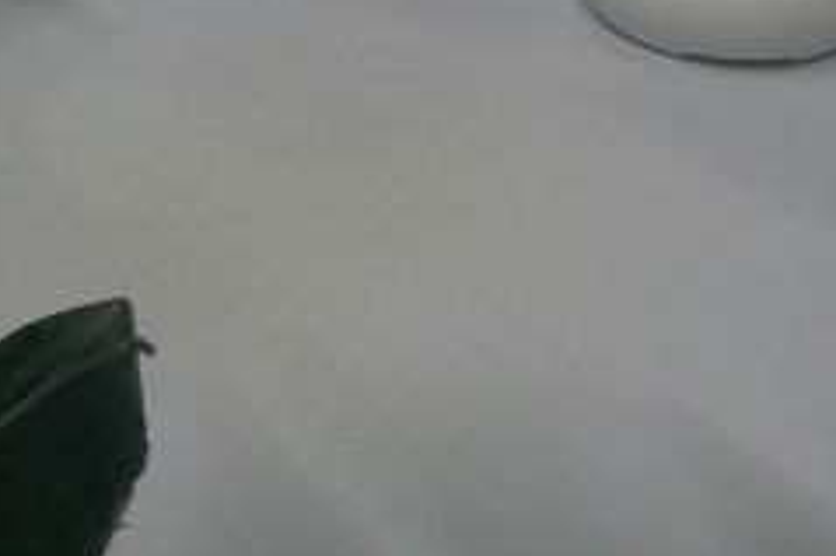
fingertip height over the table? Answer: Approximately 5.7 cm
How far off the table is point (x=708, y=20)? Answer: Approximately 1.8 cm
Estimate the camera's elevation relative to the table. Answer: Approximately 14.1 cm
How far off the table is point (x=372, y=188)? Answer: Approximately 0.0 cm
